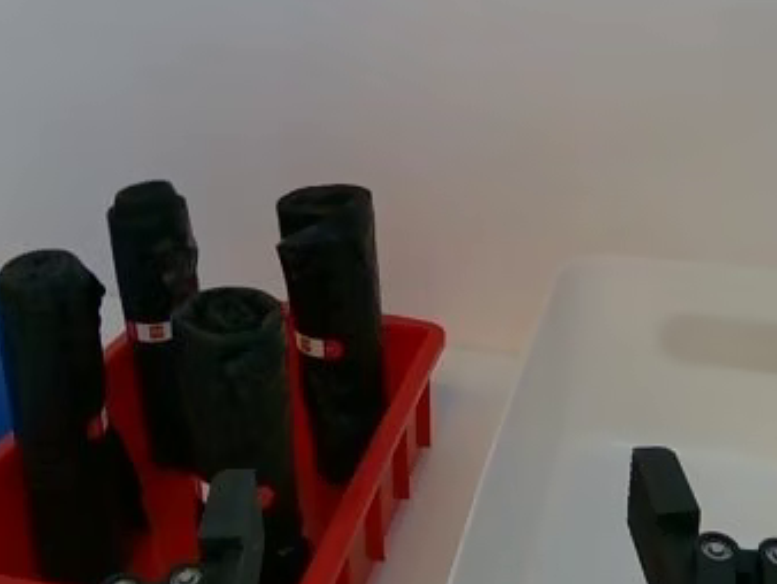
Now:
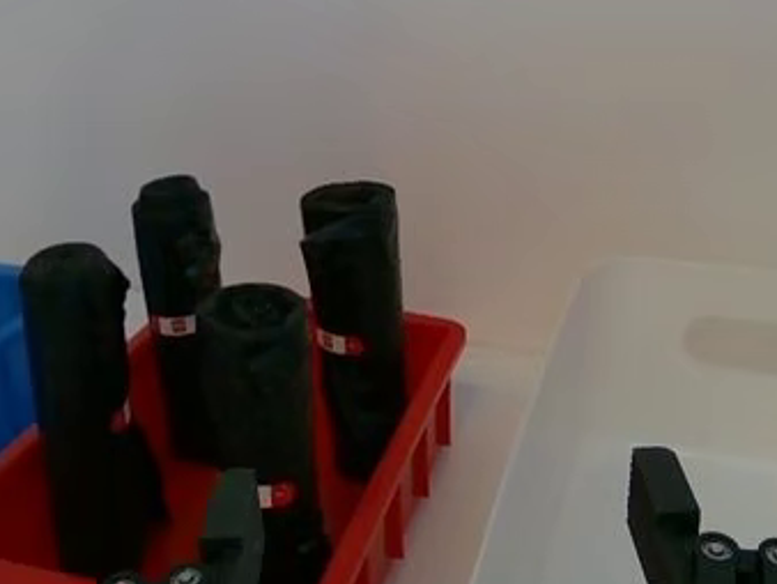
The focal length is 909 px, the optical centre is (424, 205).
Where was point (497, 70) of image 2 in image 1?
[473, 71]
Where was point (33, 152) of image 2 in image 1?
[8, 159]
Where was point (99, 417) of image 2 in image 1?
[76, 424]
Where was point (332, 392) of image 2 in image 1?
[310, 395]
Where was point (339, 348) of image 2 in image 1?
[317, 351]
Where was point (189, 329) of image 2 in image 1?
[166, 335]
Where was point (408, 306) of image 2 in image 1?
[386, 309]
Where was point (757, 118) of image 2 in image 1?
[731, 117]
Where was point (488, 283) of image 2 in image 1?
[467, 285]
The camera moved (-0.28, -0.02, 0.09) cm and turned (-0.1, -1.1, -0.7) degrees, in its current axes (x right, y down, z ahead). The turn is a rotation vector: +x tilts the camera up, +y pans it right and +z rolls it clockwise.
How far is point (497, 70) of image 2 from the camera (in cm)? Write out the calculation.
Same point in image 1: (473, 71)
Lens distortion: small
With the camera's turn undone = (473, 71) rotated by (0.1, 1.1, 0.7) degrees = (492, 70)
Disparity in x = 492 - 497 = -5 px, too small to triangulate
Estimated depth ≈ 54.7 cm
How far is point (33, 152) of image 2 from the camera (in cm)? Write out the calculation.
Same point in image 1: (8, 159)
Lens distortion: small
With the camera's turn undone = (8, 159) rotated by (0.1, 1.1, 0.7) degrees = (29, 153)
Disparity in x = 29 - 33 = -4 px, too small to triangulate
Estimated depth ≈ 68.0 cm
